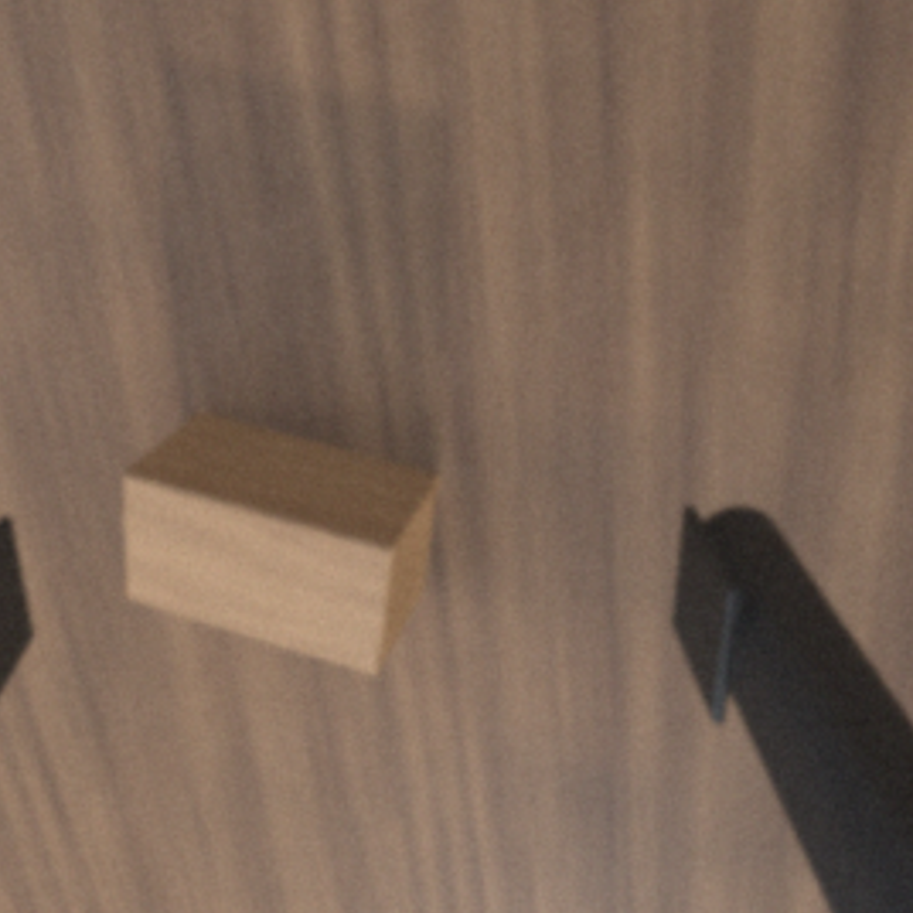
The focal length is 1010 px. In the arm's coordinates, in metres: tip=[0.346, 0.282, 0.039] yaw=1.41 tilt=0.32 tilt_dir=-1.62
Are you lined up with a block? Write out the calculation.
Block: at (281, 539)
Going straight down, the gripper lands at: (455, 419)
Offset right in the image ~ -0.026 m
Offset up in the image ~ -0.015 m
Image right, in the arm's axes = (cos(yaw), sin(yaw)) = (cos(1.41), sin(1.41)) = (0.160, 0.987)
Image up, in the arm's axes = (-sin(yaw), cos(yaw)) = (-0.987, 0.160)
Move = offset right * image right + offset up * image up = -0.026 * (0.160, 0.987) + (-0.015) * (-0.987, 0.160) = (0.011, -0.028) m
Goal = tip + move = (0.346, 0.282) + (0.011, -0.028) = (0.357, 0.254) m
Distance to move = sqrt(0.011**2 + (-0.028)**2) = 0.030 m
Lined up (within 0.02 m)? 0.030 >= 0.02, so no
